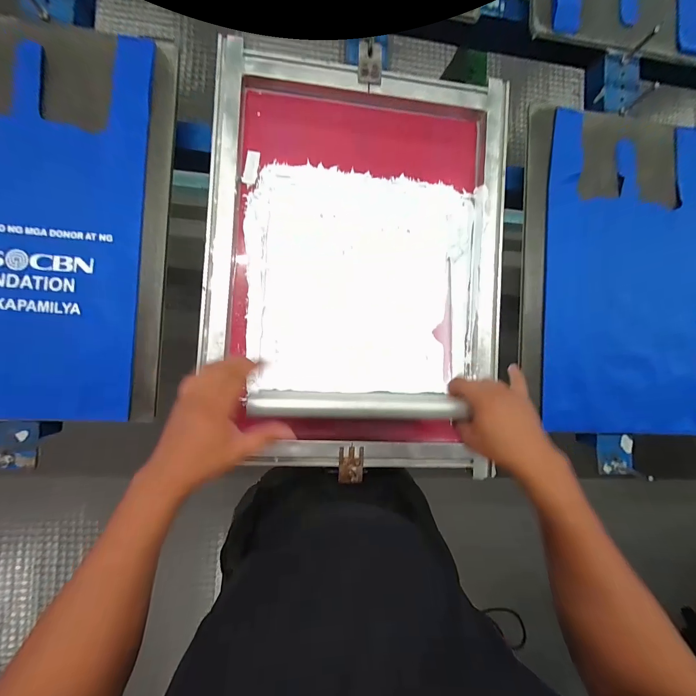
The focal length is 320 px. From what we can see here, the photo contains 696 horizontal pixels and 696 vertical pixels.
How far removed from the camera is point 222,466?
333mm

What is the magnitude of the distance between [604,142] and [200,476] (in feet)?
2.727

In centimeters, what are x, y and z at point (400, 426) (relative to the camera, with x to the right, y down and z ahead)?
(8.5, 12.6, 51.9)

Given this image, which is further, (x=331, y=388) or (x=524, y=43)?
(x=524, y=43)

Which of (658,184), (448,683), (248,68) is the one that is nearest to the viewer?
(448,683)

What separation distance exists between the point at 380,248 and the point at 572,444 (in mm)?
554

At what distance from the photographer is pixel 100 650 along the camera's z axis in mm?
279

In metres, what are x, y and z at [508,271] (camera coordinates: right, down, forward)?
(0.298, -0.142, 0.596)

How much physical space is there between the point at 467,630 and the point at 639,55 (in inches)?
37.38

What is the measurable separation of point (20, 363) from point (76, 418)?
0.398 feet

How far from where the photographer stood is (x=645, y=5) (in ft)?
1.946

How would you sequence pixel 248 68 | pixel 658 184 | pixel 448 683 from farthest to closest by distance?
pixel 658 184, pixel 248 68, pixel 448 683

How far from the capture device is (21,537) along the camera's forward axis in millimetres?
1202

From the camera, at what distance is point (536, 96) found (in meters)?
1.396

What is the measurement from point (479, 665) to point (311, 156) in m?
0.659

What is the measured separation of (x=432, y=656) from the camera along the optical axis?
0.284m

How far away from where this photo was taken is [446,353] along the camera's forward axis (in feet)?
1.823

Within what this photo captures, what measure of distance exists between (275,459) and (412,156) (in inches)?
21.49

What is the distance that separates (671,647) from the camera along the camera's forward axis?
287 millimetres

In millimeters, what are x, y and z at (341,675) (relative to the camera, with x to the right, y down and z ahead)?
(-5, 277, 271)

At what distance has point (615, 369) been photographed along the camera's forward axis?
24.27 inches

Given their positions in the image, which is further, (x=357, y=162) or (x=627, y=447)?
(x=627, y=447)
